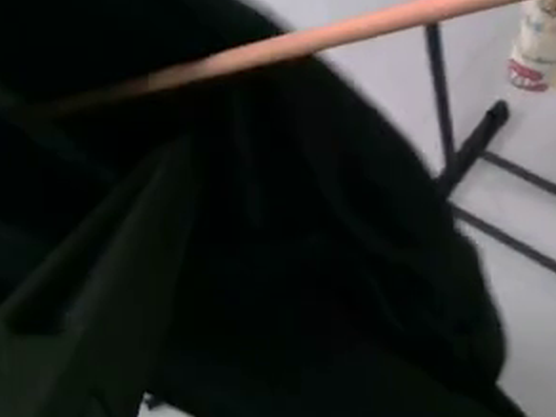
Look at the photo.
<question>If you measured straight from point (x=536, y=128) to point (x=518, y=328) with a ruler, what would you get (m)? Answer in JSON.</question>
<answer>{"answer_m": 0.414}</answer>
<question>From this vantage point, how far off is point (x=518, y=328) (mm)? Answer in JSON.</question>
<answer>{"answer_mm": 1005}</answer>
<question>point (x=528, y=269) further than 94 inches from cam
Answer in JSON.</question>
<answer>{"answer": false}</answer>
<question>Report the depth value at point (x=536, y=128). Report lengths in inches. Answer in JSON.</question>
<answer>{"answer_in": 45.8}</answer>
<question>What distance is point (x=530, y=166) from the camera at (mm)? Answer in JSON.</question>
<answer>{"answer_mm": 1132}</answer>
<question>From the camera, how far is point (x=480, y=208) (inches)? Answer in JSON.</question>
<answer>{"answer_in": 44.1}</answer>
